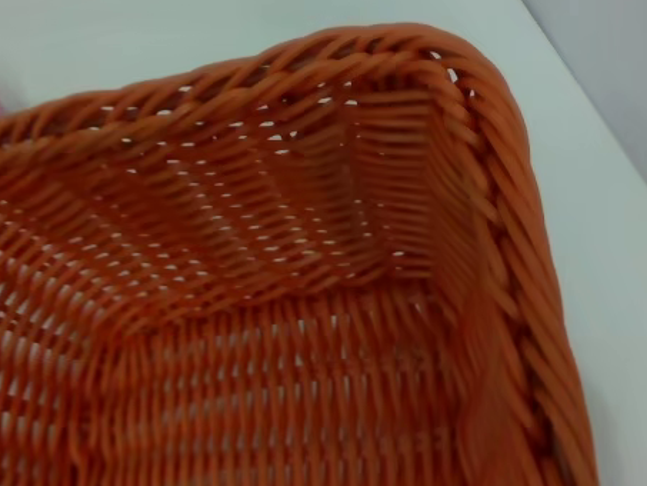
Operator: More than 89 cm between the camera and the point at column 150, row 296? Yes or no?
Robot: no
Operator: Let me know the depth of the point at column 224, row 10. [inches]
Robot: 19.4 in
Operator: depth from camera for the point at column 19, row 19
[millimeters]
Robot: 485 mm
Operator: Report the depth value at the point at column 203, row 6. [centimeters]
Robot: 49.5 cm
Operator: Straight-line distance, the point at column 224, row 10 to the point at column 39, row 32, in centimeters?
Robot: 10.4 cm
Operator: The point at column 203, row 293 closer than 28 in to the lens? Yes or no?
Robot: yes
